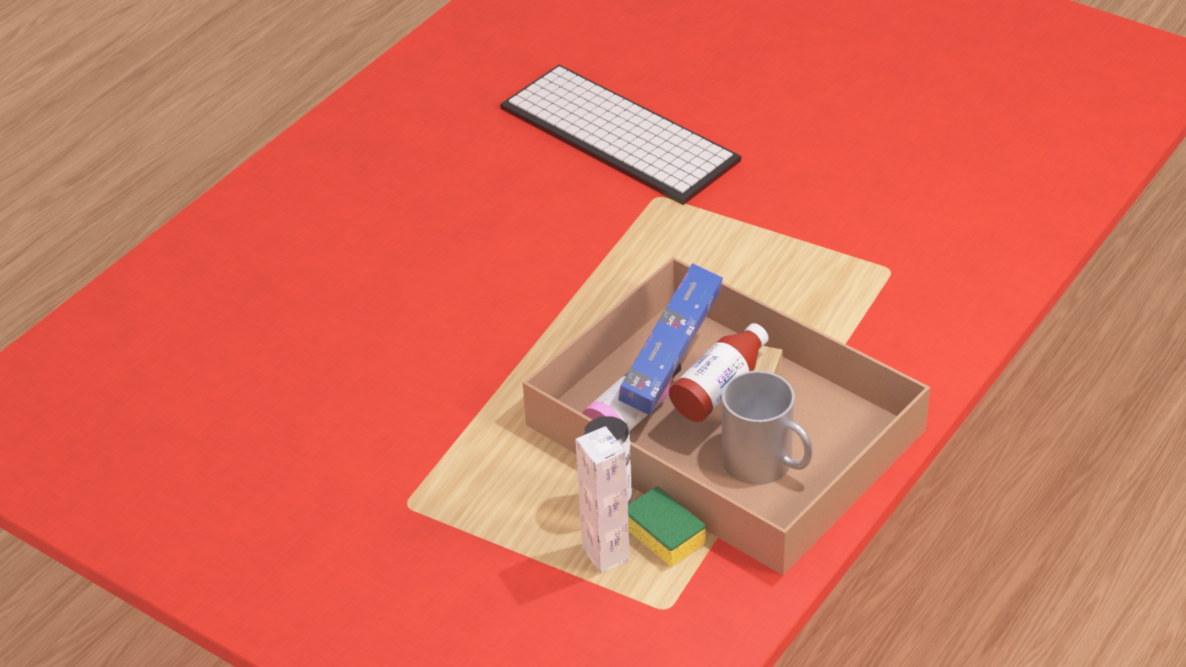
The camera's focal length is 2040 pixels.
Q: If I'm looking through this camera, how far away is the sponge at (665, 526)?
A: 7.9 feet
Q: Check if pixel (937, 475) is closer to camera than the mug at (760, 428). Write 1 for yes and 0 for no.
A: 0
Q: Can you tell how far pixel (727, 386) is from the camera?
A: 8.0 feet
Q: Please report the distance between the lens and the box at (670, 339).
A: 8.2 feet
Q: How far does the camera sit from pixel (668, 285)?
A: 8.9 feet
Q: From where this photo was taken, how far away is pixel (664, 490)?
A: 8.0 feet
